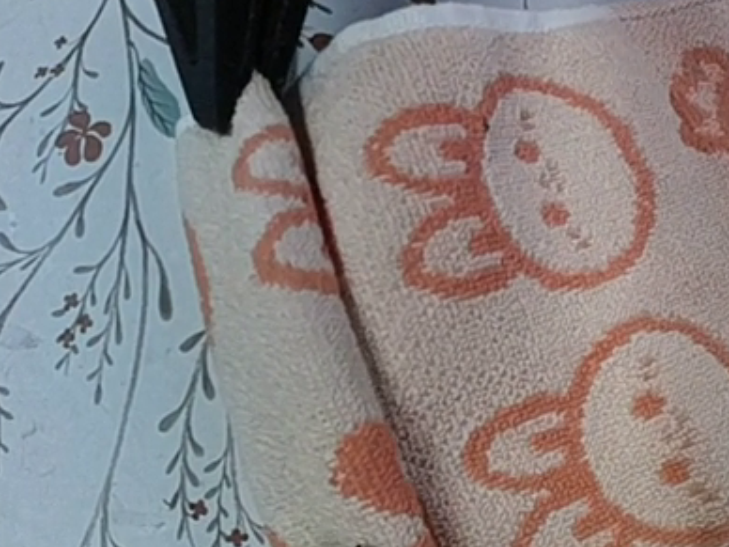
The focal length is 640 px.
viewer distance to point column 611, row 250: 12.8 centimeters.
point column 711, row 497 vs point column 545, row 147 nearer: Point column 711, row 497.
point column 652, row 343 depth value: 12.2 centimeters.
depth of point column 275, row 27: 12.1 centimeters.
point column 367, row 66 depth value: 12.4 centimeters.
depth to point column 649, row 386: 11.8 centimeters.
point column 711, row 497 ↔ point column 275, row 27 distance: 12.8 centimeters.
